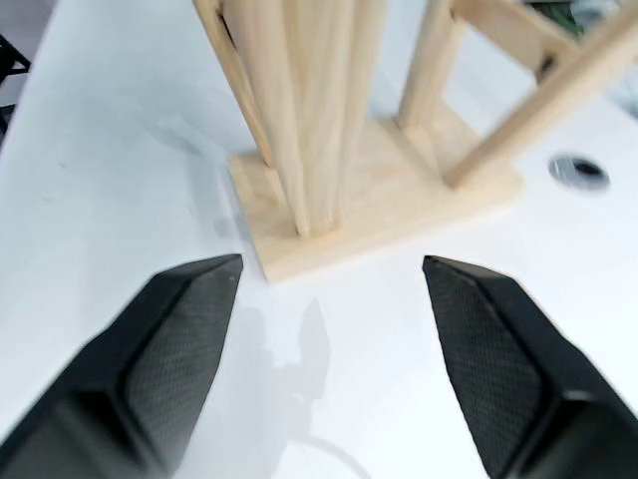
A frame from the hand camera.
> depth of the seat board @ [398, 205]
The camera is 262 millimetres from the seat board @ [398, 205].
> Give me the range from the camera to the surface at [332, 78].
I'd estimate 103 millimetres.
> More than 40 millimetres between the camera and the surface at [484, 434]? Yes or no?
yes
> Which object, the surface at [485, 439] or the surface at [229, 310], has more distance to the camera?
The surface at [229, 310] sits farther back.
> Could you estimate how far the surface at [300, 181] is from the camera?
Approximately 161 millimetres.
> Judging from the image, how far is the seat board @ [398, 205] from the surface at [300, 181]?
Roughly 127 millimetres in a straight line.
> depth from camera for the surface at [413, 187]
Roughly 273 millimetres.
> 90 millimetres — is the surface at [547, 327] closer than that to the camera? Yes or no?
yes
